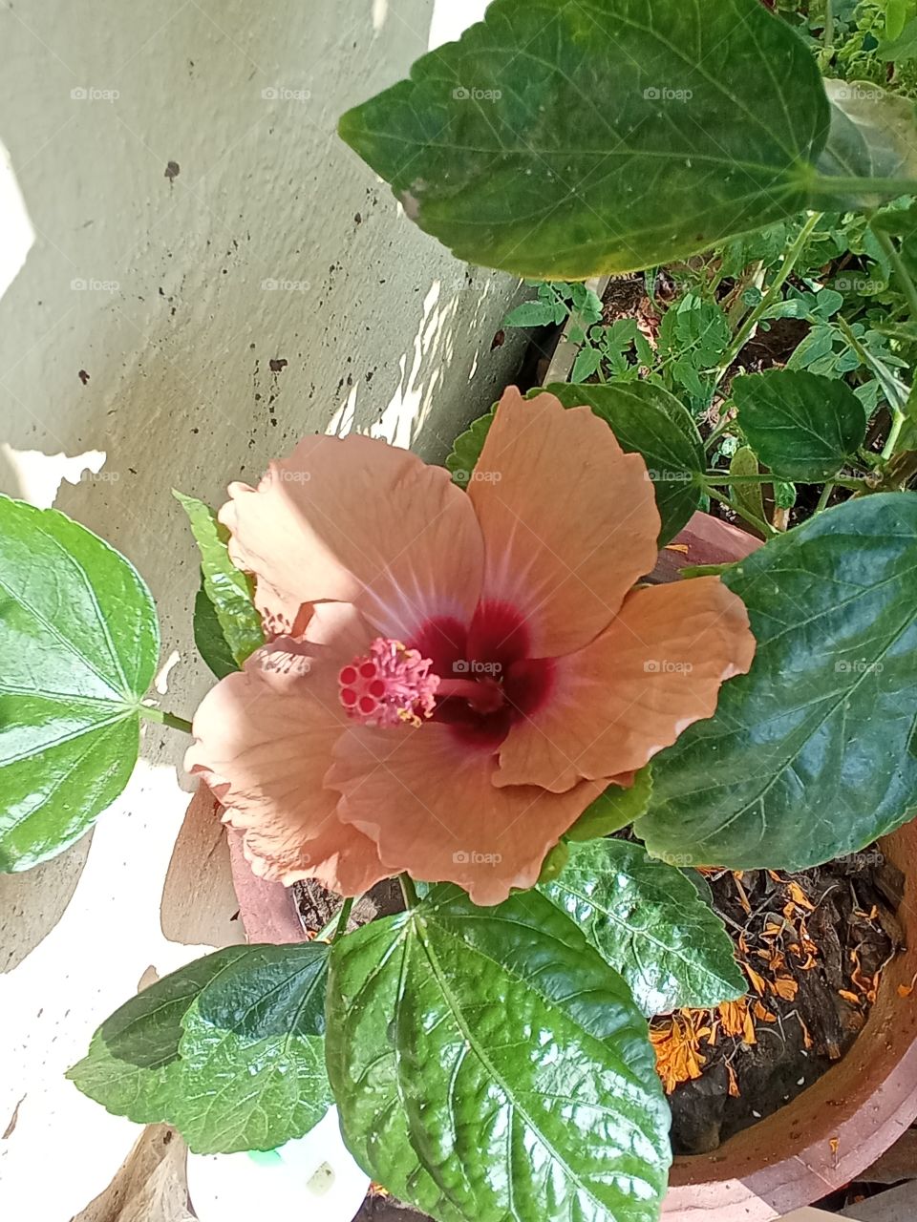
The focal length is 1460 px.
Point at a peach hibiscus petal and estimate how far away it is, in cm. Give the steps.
Pixel: (448, 810)
Edge pixels: (332, 765), (550, 848)
Size in pixels = sqrt((550 - 332)**2 + (848 - 765)**2) = 233 px
True size ~ 5.5 cm
Depth = focal length * true size / size in pixels = 1460 * 5.5 / 233 = 34.5 cm
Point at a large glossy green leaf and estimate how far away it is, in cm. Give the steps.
Pixel: (219, 1050)
Edge pixels: (79, 1089), (322, 1016)
Size in pixels = sqrt((322 - 79)**2 + (1089 - 1016)**2) = 254 px
True size ~ 7.3 cm
Depth = focal length * true size / size in pixels = 1460 * 7.3 / 254 = 42.0 cm
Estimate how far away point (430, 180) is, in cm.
35.6
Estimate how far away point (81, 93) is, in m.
0.367
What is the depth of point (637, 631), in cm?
35.0
